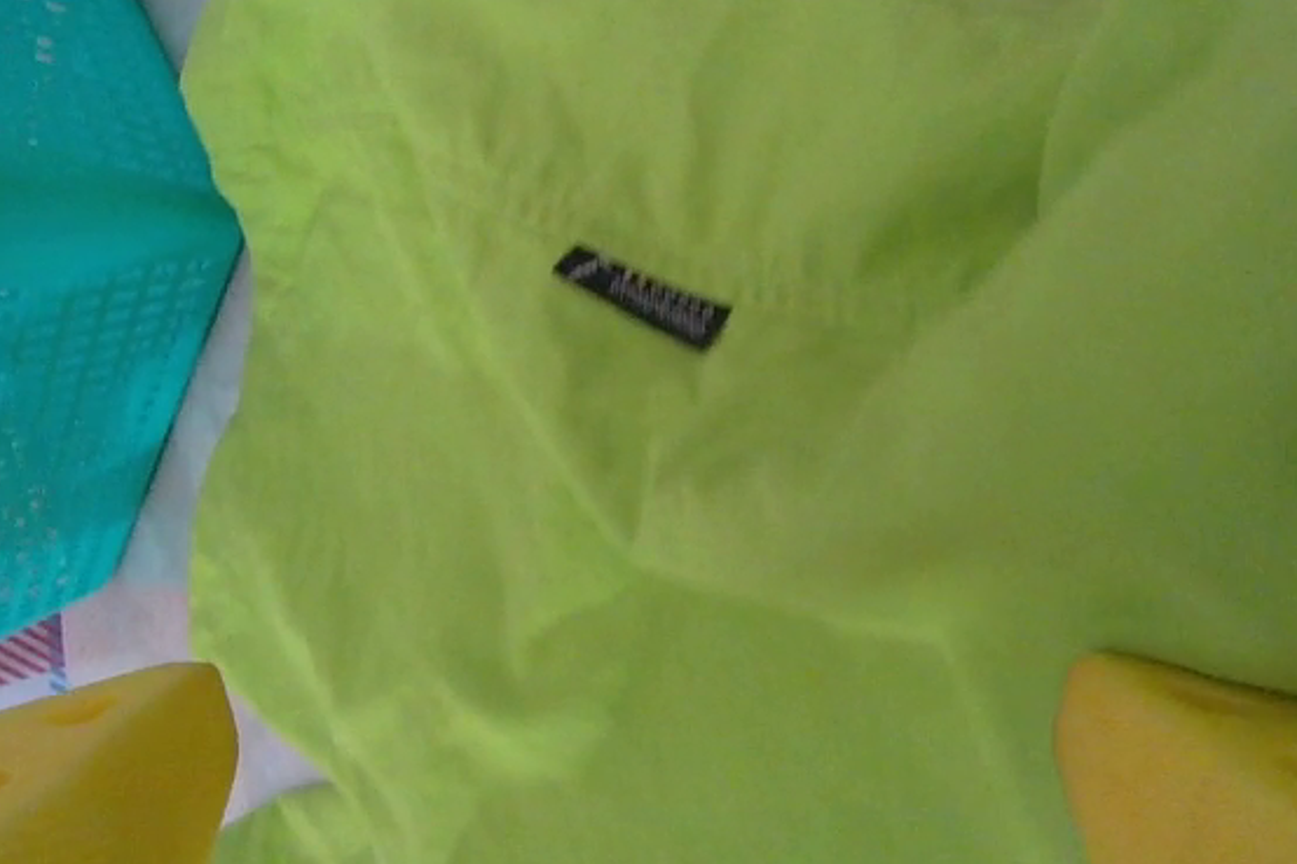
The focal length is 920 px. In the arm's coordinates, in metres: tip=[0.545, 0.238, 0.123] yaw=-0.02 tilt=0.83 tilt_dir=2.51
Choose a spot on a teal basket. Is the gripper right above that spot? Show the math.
Teal basket: at (3, 244)
Where the gripper would land: (970, 557)
Offset right in the picture ~ -0.262 m
Offset up in the picture ~ 0.070 m
Picture right, in the arm's axes = (cos(yaw), sin(yaw)) = (cos(-0.02), sin(-0.02)) = (1.000, -0.020)
Picture up, in the arm's axes = (-sin(yaw), cos(yaw)) = (0.020, 1.000)
Move = offset right * picture right + offset up * picture up = -0.262 * (1.000, -0.020) + 0.070 * (0.020, 1.000) = (-0.261, 0.075) m
Goal = tip + move = (0.545, 0.238) + (-0.261, 0.075) = (0.284, 0.313) m
Distance to move = sqrt((-0.261)**2 + 0.075**2) = 0.272 m
Lined up (within 0.02 m)? 0.272 >= 0.02, so no
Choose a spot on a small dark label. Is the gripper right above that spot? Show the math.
Small dark label: at (640, 293)
Where the gripper would land: (970, 557)
Offset right in the picture ~ -0.072 m
Offset up in the picture ~ 0.048 m
Picture right, in the arm's axes = (cos(yaw), sin(yaw)) = (cos(-0.02), sin(-0.02)) = (1.000, -0.020)
Picture up, in the arm's axes = (-sin(yaw), cos(yaw)) = (0.020, 1.000)
Move = offset right * picture right + offset up * picture up = -0.072 * (1.000, -0.020) + 0.048 * (0.020, 1.000) = (-0.071, 0.049) m
Goal = tip + move = (0.545, 0.238) + (-0.071, 0.049) = (0.474, 0.287) m
Distance to move = sqrt((-0.071)**2 + 0.049**2) = 0.086 m
Lined up (within 0.02 m)? 0.086 >= 0.02, so no
